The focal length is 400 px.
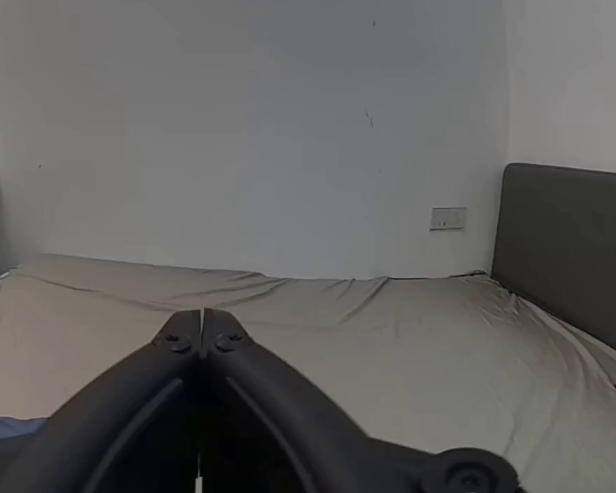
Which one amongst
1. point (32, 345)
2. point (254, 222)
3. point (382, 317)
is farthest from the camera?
point (254, 222)

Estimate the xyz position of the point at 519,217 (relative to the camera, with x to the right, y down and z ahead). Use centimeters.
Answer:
(88.3, -7.2, 153.2)

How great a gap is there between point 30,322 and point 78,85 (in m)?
0.98

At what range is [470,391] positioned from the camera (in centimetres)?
91.5

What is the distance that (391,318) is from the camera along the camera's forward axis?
51.93 inches

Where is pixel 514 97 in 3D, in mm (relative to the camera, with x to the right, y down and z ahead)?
(960, -588, 1574)

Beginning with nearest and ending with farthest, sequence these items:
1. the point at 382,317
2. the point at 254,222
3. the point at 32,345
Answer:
1. the point at 32,345
2. the point at 382,317
3. the point at 254,222

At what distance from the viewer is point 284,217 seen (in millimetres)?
1576

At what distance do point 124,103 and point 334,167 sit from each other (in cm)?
87.9

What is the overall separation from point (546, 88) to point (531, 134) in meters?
0.20

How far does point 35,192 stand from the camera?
1.40 m

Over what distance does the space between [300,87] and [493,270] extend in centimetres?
116.5

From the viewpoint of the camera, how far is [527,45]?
4.641ft

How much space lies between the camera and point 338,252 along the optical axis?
5.407 feet

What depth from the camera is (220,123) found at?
144.1 cm

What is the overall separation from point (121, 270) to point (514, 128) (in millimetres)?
1773

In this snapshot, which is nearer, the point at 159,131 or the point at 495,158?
the point at 159,131

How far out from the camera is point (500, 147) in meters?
1.66

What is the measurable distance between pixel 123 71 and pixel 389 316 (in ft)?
4.44

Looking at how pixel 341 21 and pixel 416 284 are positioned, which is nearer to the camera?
pixel 341 21

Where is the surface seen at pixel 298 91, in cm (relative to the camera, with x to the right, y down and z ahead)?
(-2.2, -59.4, 145.5)

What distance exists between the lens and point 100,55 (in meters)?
1.29

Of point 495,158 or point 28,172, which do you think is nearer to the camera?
point 28,172
